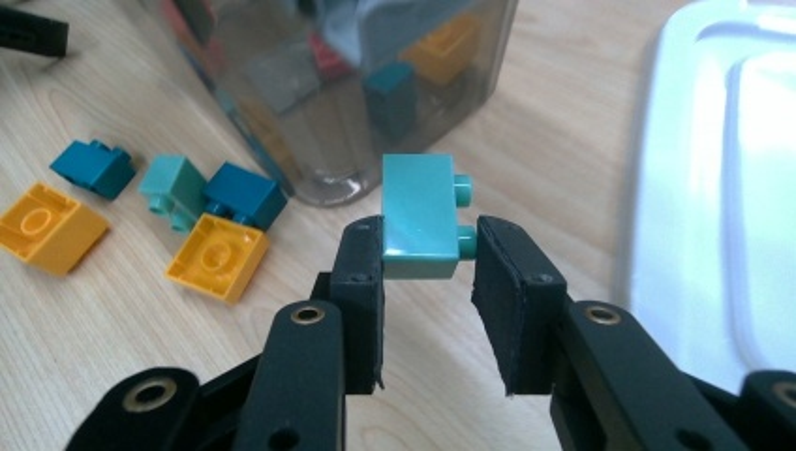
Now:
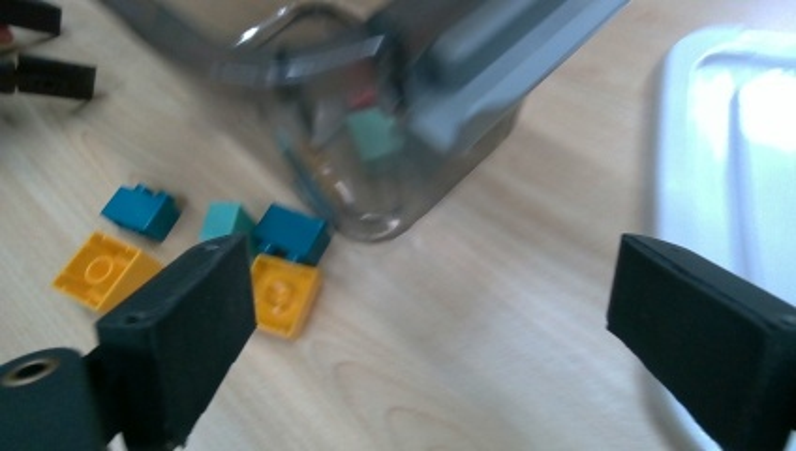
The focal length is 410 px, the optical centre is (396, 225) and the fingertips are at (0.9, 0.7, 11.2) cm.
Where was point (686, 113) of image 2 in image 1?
[679, 85]
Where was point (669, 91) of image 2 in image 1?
[662, 61]
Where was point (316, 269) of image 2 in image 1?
[262, 233]
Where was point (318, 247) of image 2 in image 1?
[268, 209]
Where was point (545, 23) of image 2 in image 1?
out of view
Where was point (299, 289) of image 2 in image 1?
[242, 252]
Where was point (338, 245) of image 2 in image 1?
[293, 209]
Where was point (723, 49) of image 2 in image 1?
[725, 20]
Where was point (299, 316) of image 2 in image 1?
[237, 280]
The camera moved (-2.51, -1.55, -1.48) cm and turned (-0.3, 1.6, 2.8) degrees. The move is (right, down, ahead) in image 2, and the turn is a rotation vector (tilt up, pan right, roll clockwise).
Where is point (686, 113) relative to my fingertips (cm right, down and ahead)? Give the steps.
Same point in image 1: (679, 85)
Lens distortion: small
Without the rotation = (679, 85) rotated by (0.3, -1.6, -2.8) degrees = (656, 72)
Shift in y = 72 - 113 = -41 px
Pixels from centre = 72 - 225 = -153 px
Depth = (focal length × move down - pixels from centre × move ahead) / shift = (410 × (-1.55) - (-153) × (-1.48)) / (-41) = (-635.5 - 226.44) / (-41) = -861.94 / (-41) = 21.0 cm
Right of the camera ≈ 15.0 cm
Down from the camera ≈ -5.8 cm
From the fingertips = (right, down, depth) - fingertips = (15.0, -5.8, 21.0) - (0.9, 0.7, 11.2) = (14.1, -6.5, 9.8) cm
Between the fingers? no
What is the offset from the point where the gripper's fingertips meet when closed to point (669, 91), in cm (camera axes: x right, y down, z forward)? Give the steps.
Same point in image 1: (662, 61)
Lens distortion: small
Without the rotation = (662, 61) rotated by (0.3, -1.6, -2.8) degrees = (638, 49)
Shift in y = 49 - 91 = -42 px
Pixels from centre = 49 - 225 = -176 px
Depth = (focal length × move down - pixels from centre × move ahead) / shift = (410 × (-1.55) - (-176) × (-1.48)) / (-42) = (-635.5 - 260.48) / (-42) = -895.98 / (-42) = 21.3 cm
Right of the camera = (x - centre x) × depth / focal length = (669 - 396) × 21.3 / 410 = 14.2 cm
Down from the camera = (y - centre y) × depth / focal length = (91 - 225) × 21.3 / 410 = -7.0 cm
From the fingertips = (right, down, depth) - fingertips = (14.2, -7.0, 21.3) - (0.9, 0.7, 11.2) = (13.3, -7.7, 10.1) cm
Between the fingers? no
